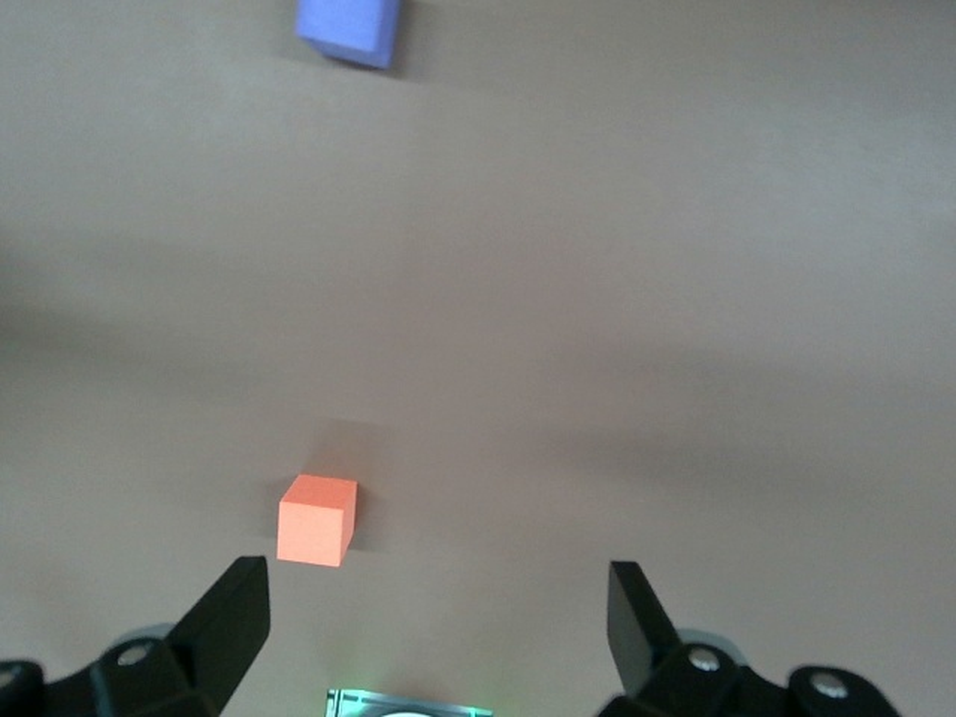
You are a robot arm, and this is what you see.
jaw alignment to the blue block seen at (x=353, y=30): left 8.2 centimeters; up 27.2 centimeters
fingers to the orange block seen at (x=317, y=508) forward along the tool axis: 36.4 centimeters
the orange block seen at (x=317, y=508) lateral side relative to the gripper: left
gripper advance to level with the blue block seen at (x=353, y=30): 29.5 centimeters
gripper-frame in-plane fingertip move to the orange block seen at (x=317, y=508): left 13.9 centimeters; down 12.1 centimeters
